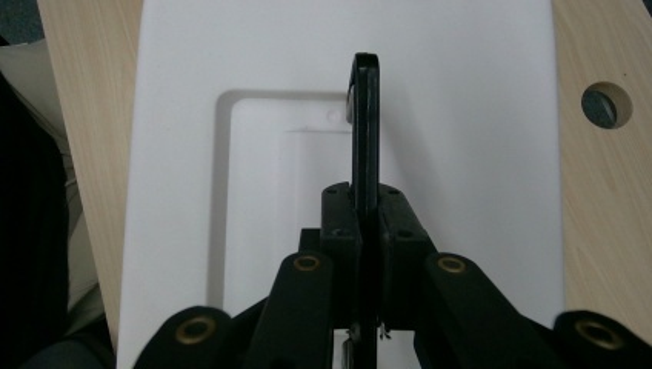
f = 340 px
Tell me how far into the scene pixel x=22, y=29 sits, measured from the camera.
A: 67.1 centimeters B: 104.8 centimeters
B: 104.8 centimeters

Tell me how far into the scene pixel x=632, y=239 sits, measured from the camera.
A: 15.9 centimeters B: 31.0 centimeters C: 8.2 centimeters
B: 31.0 centimeters

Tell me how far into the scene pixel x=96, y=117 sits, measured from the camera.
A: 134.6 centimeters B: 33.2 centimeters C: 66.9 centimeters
B: 33.2 centimeters

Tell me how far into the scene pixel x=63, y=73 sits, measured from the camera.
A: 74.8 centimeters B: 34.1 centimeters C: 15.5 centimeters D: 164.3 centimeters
B: 34.1 centimeters

